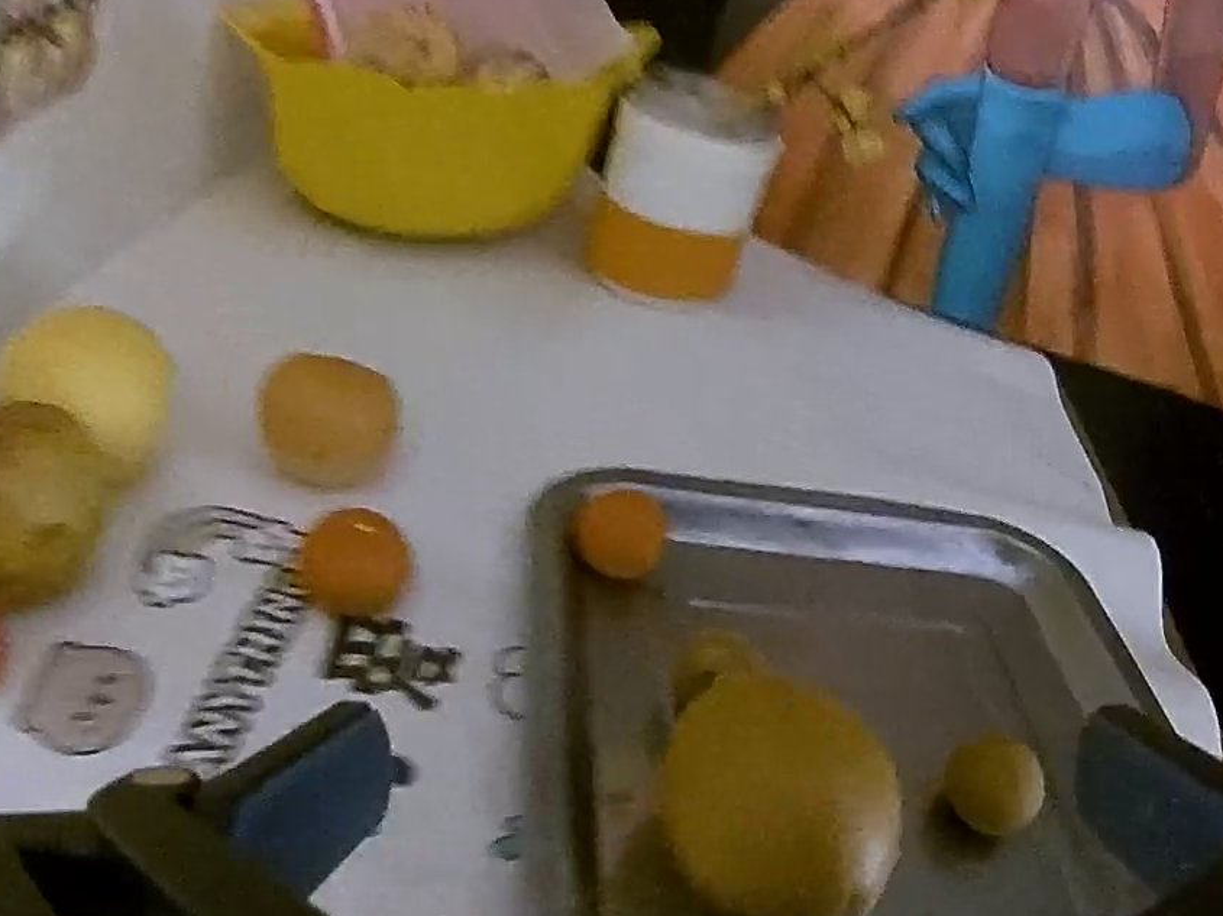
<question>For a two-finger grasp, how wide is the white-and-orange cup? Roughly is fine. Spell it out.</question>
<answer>Eight centimetres</answer>
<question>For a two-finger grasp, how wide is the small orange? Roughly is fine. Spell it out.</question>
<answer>Three centimetres</answer>
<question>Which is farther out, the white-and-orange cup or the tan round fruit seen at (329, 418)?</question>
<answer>The white-and-orange cup</answer>
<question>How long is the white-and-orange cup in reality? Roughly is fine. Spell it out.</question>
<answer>Twelve centimetres</answer>
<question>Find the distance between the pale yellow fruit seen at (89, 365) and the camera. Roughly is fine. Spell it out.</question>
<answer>Twenty-seven centimetres</answer>
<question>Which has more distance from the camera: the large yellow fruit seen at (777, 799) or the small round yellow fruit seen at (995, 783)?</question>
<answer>The small round yellow fruit</answer>
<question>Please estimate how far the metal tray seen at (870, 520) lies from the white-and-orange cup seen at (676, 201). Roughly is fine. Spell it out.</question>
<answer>Twenty centimetres</answer>
